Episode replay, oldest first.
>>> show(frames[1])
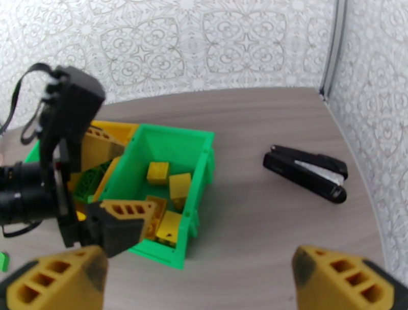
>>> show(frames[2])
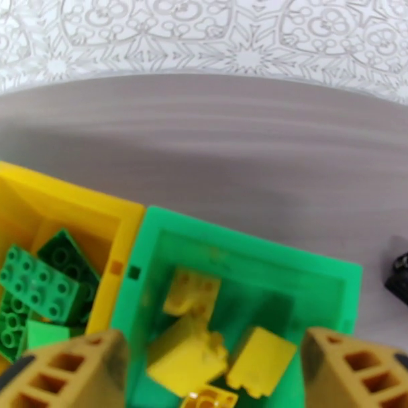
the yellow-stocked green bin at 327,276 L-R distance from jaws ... 2.2 in right
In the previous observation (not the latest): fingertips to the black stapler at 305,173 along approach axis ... 7.7 in
